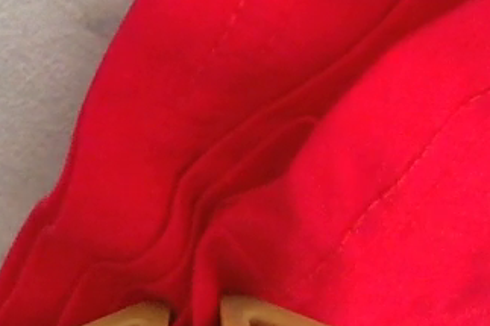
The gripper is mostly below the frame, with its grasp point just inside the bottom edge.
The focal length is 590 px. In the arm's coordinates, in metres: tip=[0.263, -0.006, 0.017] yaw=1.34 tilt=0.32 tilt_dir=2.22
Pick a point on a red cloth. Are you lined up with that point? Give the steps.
Red cloth: pixel (225, 188)
Going straight down, the gripper lands at: (191, 324)
Offset right in the picture: about 0.005 m
Offset up in the picture: about 0.023 m
Picture right, in the arm's axes = (cos(yaw), sin(yaw)) = (cos(1.34), sin(1.34)) = (0.229, 0.973)
Picture up, in the arm's axes = (-sin(yaw), cos(yaw)) = (-0.973, 0.229)
Move = offset right * picture right + offset up * picture up = 0.005 * (0.229, 0.973) + 0.023 * (-0.973, 0.229) = (-0.021, 0.010) m
Target = tip + move = (0.263, -0.006) + (-0.021, 0.010) = (0.242, 0.004) m
Distance to move = sqrt((-0.021)^2 + 0.010^2) = 0.023 m
Lined up (within 0.02 m)? 0.023 >= 0.02, so no
